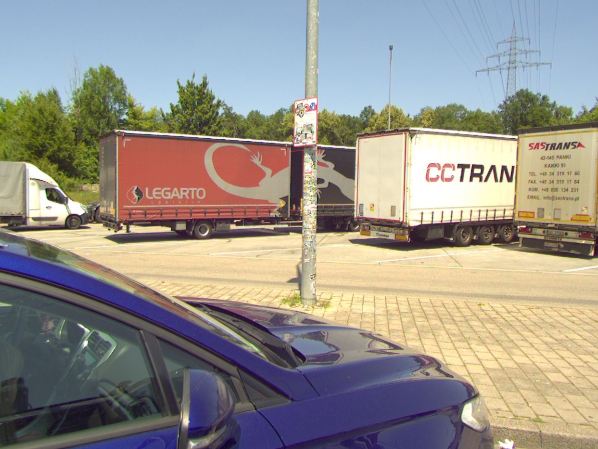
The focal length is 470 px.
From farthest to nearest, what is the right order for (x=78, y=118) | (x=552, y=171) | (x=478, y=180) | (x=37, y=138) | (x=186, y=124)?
1. (x=186, y=124)
2. (x=78, y=118)
3. (x=37, y=138)
4. (x=478, y=180)
5. (x=552, y=171)

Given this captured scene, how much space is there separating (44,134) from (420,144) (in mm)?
30186

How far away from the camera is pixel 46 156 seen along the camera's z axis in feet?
115

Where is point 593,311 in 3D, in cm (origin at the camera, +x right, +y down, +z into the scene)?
(382, 108, 669)

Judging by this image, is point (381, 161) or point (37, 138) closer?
point (381, 161)

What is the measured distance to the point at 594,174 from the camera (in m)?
15.2

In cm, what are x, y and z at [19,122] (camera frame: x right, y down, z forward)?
(-2221, -779, 3529)

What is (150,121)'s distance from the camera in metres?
41.9

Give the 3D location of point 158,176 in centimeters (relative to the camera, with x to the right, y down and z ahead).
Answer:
(-538, -176, 1755)

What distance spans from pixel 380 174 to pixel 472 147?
3776 mm

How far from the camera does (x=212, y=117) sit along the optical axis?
44359 millimetres

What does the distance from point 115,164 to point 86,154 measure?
25.9m

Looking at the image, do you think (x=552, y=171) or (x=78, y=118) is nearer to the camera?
(x=552, y=171)

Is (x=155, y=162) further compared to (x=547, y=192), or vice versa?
(x=155, y=162)

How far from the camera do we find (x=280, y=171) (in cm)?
2087

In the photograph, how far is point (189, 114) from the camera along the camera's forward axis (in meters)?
42.6

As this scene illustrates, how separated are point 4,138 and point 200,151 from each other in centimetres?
2749

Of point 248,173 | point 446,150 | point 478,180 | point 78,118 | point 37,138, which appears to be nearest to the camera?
point 446,150

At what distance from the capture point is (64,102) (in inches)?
1691

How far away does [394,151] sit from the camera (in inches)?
650

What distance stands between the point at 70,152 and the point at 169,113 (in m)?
11.0

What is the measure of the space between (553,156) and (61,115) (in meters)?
39.1

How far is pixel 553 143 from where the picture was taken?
53.1 ft
